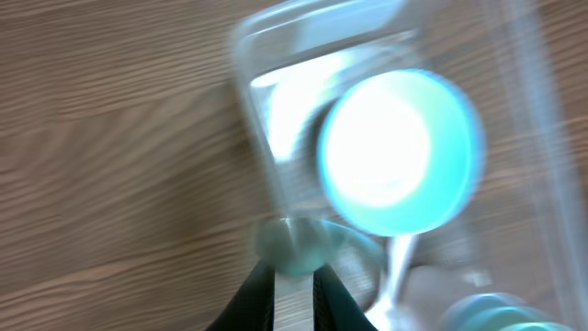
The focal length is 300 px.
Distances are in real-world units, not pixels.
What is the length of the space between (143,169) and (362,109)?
19.3cm

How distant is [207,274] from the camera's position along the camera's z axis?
268 mm

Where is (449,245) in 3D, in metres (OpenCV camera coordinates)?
(0.156, 0.080, 0.300)

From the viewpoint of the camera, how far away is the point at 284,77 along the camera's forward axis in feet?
0.866

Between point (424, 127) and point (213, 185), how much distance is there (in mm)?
189

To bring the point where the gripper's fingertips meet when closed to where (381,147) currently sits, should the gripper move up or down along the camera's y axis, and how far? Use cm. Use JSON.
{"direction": "up", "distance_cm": 5.0}

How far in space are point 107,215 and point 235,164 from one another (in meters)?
0.117

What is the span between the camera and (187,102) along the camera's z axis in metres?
0.256

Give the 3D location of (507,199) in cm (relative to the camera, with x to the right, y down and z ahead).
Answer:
(22.0, 3.4, 30.6)

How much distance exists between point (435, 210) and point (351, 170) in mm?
72

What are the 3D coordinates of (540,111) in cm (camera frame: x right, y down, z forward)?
(25.3, -5.7, 30.4)

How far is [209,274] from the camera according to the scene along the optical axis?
0.879ft

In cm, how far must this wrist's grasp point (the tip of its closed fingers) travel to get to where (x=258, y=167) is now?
17.9

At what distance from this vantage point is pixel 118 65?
0.808 feet

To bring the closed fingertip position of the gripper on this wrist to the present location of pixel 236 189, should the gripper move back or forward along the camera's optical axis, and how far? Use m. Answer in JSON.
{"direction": "forward", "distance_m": 0.171}

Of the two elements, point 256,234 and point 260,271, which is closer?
point 260,271

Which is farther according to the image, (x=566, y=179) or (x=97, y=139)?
(x=566, y=179)

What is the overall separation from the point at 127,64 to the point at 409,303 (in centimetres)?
32.7

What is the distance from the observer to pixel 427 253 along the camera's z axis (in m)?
0.297

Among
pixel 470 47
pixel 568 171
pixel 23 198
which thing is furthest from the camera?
pixel 568 171

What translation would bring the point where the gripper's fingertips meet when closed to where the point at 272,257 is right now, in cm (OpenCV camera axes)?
(-2.0, 5.0, 17.9)

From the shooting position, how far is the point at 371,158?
258 mm

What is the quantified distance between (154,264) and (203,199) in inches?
2.79

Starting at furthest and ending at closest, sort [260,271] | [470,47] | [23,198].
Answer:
[470,47]
[23,198]
[260,271]

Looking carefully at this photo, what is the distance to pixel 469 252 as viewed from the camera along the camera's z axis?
0.304 m

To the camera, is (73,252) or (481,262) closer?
(73,252)

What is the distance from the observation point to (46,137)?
242 millimetres
